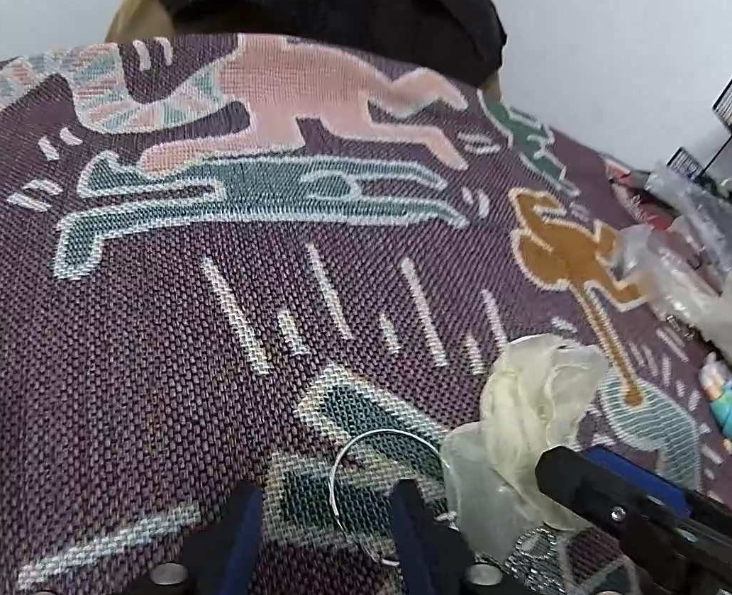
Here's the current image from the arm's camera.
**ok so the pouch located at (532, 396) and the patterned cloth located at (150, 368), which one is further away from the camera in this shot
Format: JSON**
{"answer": "pouch"}

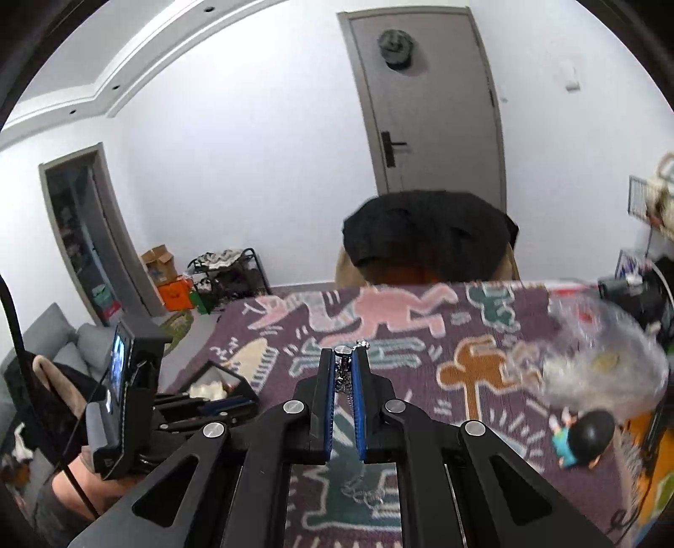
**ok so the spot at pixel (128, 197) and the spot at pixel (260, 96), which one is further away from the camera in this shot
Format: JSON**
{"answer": "spot at pixel (128, 197)"}

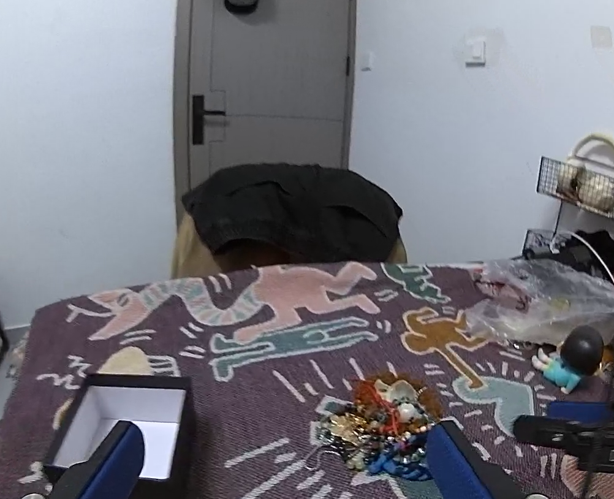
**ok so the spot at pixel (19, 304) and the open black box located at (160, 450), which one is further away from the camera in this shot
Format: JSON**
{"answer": "spot at pixel (19, 304)"}

